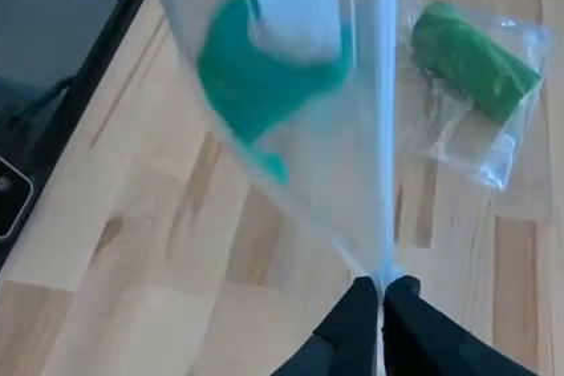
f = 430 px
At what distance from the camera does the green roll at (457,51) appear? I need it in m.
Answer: That's 0.326 m.
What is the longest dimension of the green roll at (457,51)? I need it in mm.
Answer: Approximately 101 mm.
